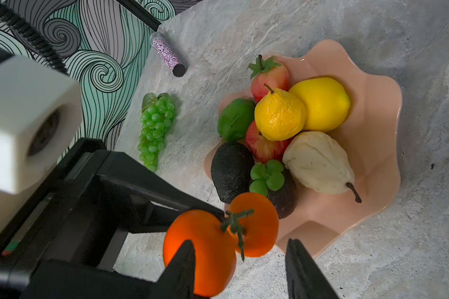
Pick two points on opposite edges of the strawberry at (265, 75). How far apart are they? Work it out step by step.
Real span ≈ 4.8 cm
Edge pixels: (251, 81), (286, 67)
Apparent span = √((286 − 251)² + (81 − 67)²) = 38 px
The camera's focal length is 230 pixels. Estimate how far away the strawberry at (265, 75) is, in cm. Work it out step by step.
Distance from the camera = focal length × real span / apparent span = 230 × 4.8 / 38 = 29.1 cm
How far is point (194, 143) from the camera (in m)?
0.477
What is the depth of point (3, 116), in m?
0.062
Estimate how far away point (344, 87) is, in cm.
27.8
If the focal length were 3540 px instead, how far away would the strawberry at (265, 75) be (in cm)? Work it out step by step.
Distance from the camera = focal length × real span / apparent span = 3540 × 4.8 / 38 = 447.2 cm
